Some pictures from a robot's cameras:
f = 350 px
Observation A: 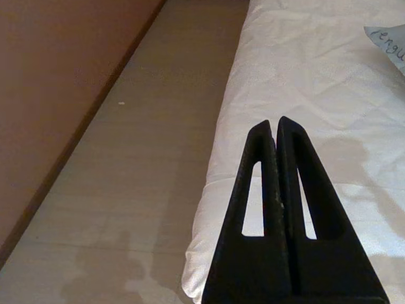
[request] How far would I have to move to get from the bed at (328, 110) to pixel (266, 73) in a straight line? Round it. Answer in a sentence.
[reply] Taking depth into account, the bed at (328, 110) and pixel (266, 73) are 0.2 meters apart.
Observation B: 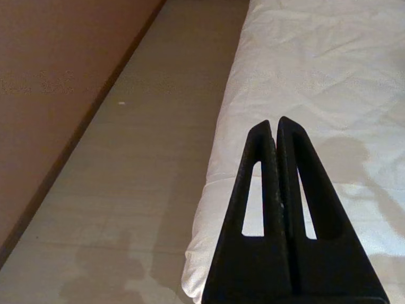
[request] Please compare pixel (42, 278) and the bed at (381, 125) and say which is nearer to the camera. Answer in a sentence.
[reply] Comparing how far pixel (42, 278) and the bed at (381, 125) are from the camera, the nearer is the bed at (381, 125).
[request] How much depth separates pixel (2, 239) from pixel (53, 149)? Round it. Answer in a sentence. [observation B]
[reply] Compared with pixel (2, 239), pixel (53, 149) is farther from the lens by 0.2 meters.
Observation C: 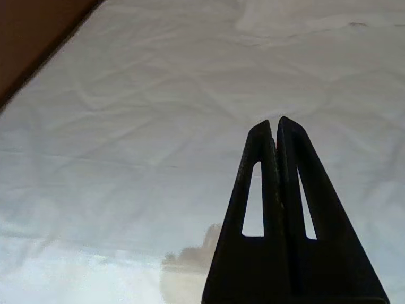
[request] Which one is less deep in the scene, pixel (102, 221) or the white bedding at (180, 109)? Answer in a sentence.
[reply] Between pixel (102, 221) and the white bedding at (180, 109), the one closer to the camera is pixel (102, 221).
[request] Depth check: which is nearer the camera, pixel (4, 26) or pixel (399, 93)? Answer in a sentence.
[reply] From the camera's viewpoint, the closer of pixel (4, 26) and pixel (399, 93) is pixel (399, 93).
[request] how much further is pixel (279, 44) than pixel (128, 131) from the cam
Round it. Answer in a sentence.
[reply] Compared with pixel (128, 131), pixel (279, 44) is farther from the lens by 0.2 meters.
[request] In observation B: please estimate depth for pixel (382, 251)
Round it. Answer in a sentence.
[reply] The range from the camera to pixel (382, 251) is 0.5 meters.
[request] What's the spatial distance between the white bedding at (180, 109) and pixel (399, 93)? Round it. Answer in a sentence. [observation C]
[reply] The distance separating the white bedding at (180, 109) and pixel (399, 93) is roughly 0.4 meters.
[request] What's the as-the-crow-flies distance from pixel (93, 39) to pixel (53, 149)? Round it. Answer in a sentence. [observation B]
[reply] The vector from pixel (93, 39) to pixel (53, 149) has a length of 0.5 meters.
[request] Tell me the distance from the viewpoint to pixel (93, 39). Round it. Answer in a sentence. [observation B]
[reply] The depth of pixel (93, 39) is 1.6 meters.
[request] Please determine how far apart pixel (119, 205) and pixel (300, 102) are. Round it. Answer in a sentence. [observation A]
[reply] The Euclidean distance from pixel (119, 205) to pixel (300, 102) measures 0.8 meters.
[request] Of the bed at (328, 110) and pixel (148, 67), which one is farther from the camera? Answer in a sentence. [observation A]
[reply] As for pixel (148, 67) and the bed at (328, 110), the farther away is pixel (148, 67).
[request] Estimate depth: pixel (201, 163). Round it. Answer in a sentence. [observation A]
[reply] Pixel (201, 163) lies at roughly 1.4 meters from the camera.
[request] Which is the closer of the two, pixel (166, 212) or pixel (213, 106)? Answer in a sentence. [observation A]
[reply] Depth-wise, of pixel (166, 212) and pixel (213, 106), the nearer is pixel (166, 212).
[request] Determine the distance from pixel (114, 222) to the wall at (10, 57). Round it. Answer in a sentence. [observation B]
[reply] Going straight from pixel (114, 222) to the wall at (10, 57) covers 0.6 meters.
